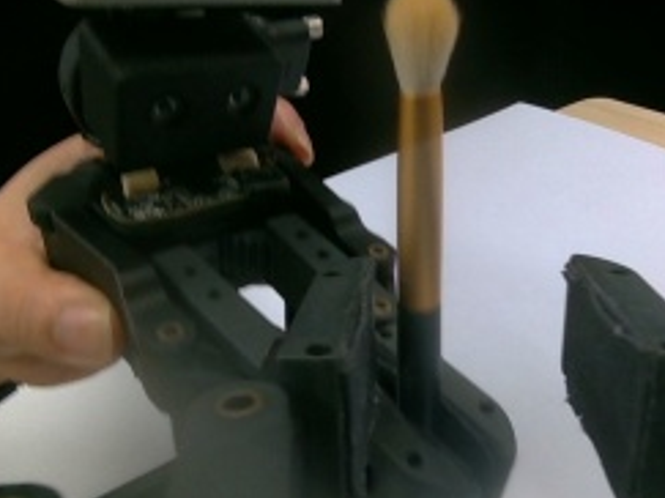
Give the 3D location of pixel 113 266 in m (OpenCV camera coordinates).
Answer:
(-0.047, 0.004, 0.138)

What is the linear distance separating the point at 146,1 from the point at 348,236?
0.235 feet

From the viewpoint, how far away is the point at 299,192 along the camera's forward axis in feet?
0.580

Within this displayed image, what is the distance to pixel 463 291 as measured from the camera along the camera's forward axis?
0.361m

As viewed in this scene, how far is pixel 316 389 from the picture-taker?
0.071m

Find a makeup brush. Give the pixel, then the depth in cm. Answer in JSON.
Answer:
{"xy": [417, 214], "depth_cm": 8.3}

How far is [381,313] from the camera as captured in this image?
14.3cm

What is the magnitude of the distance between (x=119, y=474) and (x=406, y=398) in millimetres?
245

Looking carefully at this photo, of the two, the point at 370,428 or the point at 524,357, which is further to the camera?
the point at 524,357

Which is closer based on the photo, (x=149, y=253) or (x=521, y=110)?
(x=149, y=253)

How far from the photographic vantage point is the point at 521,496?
0.233 m

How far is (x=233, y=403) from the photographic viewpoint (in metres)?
0.071

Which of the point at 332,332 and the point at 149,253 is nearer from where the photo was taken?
the point at 332,332

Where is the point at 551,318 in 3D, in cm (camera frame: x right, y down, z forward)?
(12.2, 3.9, 31.8)

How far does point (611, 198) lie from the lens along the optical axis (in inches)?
16.04

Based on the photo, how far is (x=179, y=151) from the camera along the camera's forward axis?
0.165m

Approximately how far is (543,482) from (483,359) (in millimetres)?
81

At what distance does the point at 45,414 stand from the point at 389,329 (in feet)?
0.967
